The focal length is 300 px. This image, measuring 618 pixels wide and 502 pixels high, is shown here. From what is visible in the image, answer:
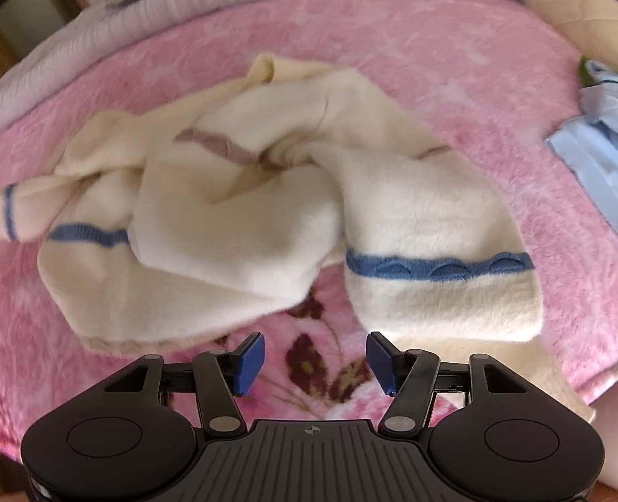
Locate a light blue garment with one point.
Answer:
[596,158]

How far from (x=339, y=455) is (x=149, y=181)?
0.757 feet

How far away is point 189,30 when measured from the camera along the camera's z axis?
47.2 centimetres

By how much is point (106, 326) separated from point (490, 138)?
44.9cm

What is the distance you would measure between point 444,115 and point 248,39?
14.21 inches

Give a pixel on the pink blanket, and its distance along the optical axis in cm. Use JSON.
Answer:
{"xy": [452, 70], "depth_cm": 34.4}

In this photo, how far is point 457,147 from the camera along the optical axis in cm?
28.3

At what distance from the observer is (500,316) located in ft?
0.469

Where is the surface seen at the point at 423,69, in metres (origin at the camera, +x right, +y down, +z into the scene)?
(0.162, -0.264, 0.347)

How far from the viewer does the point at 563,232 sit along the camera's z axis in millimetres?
227

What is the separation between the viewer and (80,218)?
9.76 inches

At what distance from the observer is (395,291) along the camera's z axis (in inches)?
6.55

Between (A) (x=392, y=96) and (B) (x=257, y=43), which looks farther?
(B) (x=257, y=43)

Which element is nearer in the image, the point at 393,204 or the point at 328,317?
the point at 393,204

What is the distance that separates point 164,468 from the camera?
0.038m

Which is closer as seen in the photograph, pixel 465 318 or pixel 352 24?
pixel 465 318

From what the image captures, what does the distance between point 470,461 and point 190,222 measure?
0.208 m

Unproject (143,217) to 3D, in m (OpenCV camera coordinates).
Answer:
(-0.124, -0.027, 0.198)

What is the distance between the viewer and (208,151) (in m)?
0.224

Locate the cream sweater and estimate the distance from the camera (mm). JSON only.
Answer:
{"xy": [273, 214], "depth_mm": 195}
